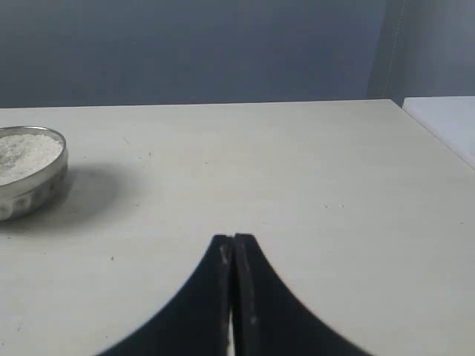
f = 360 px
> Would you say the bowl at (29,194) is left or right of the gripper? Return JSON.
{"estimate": "left"}
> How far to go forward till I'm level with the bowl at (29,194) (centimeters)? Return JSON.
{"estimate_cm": 23.8}
